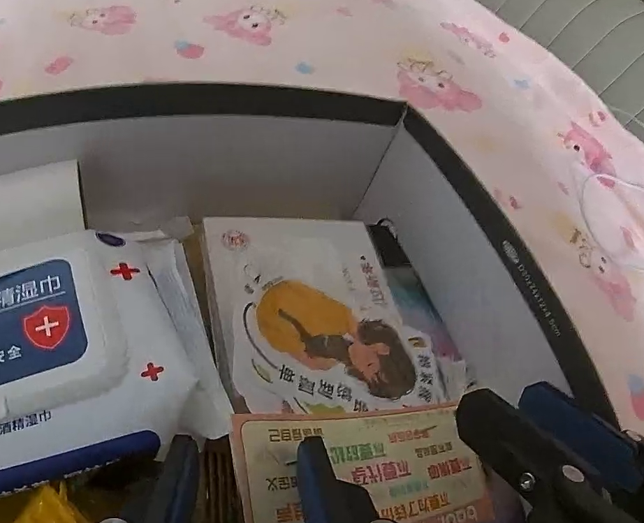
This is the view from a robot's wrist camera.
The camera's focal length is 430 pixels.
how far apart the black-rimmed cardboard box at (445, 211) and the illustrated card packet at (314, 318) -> 9.3 centimetres.
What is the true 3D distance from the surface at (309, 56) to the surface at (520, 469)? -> 36.7 centimetres.
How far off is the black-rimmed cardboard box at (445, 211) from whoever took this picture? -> 21.1 centimetres.
